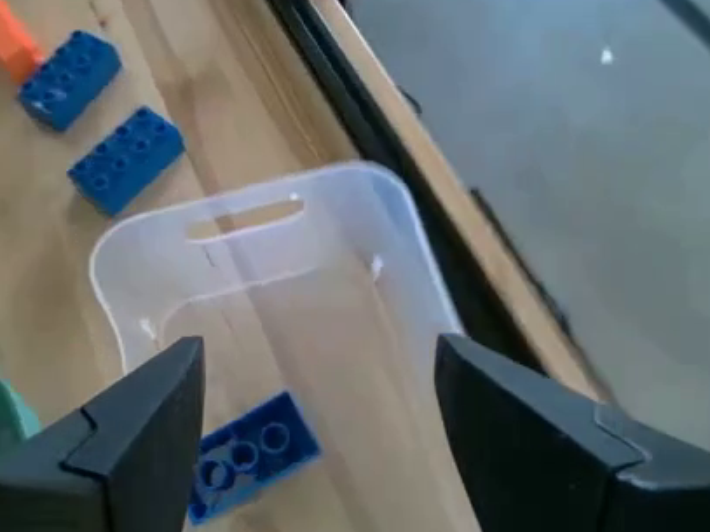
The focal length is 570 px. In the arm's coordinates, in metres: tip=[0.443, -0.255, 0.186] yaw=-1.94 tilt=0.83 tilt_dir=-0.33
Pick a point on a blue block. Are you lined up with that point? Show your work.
Blue block: at (259, 449)
Spot straight below the gripper: (309, 473)
Offset right in the image ~ -0.023 m
Offset up in the image ~ 0.007 m
Image right, in the arm's axes = (cos(yaw), sin(yaw)) = (cos(-1.94), sin(-1.94)) = (-0.361, -0.933)
Image up, in the arm's axes = (-sin(yaw), cos(yaw)) = (0.933, -0.361)
Move = offset right * image right + offset up * image up = -0.023 * (-0.361, -0.933) + 0.007 * (0.933, -0.361) = (0.015, 0.019) m
New position = tip + move = (0.443, -0.255) + (0.015, 0.019) = (0.458, -0.236) m
Distance to move = sqrt(0.015**2 + 0.019**2) = 0.024 m
Lined up (within 0.02 m)? 0.024 >= 0.02, so no
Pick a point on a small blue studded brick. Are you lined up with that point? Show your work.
Small blue studded brick: at (70, 79)
Spot straight below the gripper: (309, 473)
Offset right in the image ~ -0.144 m
Offset up in the image ~ 0.229 m
Image right, in the arm's axes = (cos(yaw), sin(yaw)) = (cos(-1.94), sin(-1.94)) = (-0.361, -0.933)
Image up, in the arm's axes = (-sin(yaw), cos(yaw)) = (0.933, -0.361)
Move = offset right * image right + offset up * image up = -0.144 * (-0.361, -0.933) + 0.229 * (0.933, -0.361) = (0.266, 0.052) m
New position = tip + move = (0.443, -0.255) + (0.266, 0.052) = (0.709, -0.203) m
Distance to move = sqrt(0.266**2 + 0.052**2) = 0.271 m
Lined up (within 0.02 m)? 0.271 >= 0.02, so no
